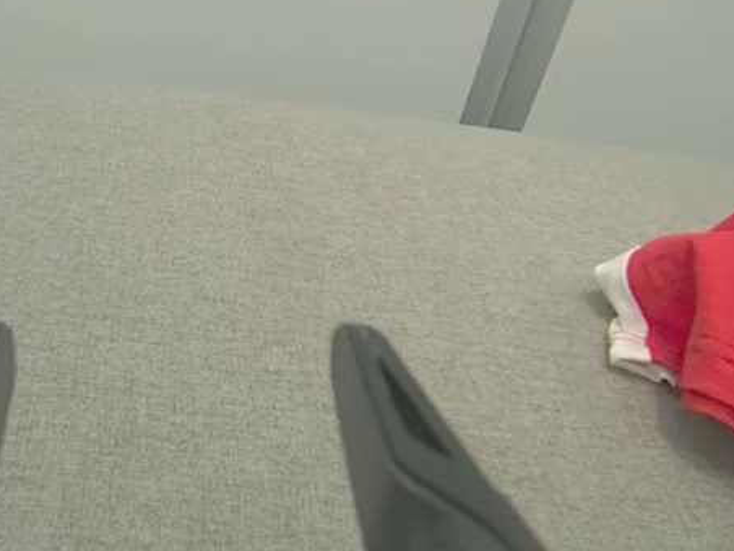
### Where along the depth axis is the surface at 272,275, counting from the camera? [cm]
About 30.7 cm.

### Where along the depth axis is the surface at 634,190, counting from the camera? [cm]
About 45.5 cm.

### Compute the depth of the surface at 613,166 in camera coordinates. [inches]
About 18.8 in.

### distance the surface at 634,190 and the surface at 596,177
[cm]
About 1.9 cm.

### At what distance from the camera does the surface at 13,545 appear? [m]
About 0.185 m.

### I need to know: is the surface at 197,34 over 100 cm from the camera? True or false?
False.

